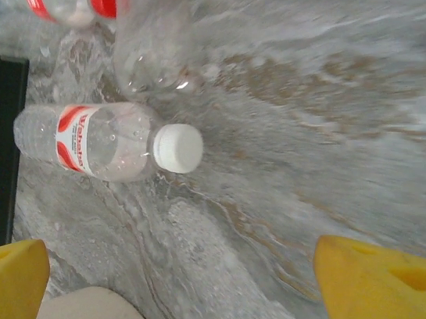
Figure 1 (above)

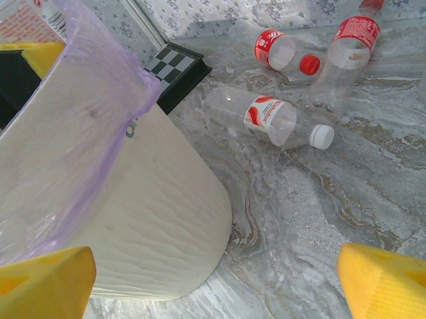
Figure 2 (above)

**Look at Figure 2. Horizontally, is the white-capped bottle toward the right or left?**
right

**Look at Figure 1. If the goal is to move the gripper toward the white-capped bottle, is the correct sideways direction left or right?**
left

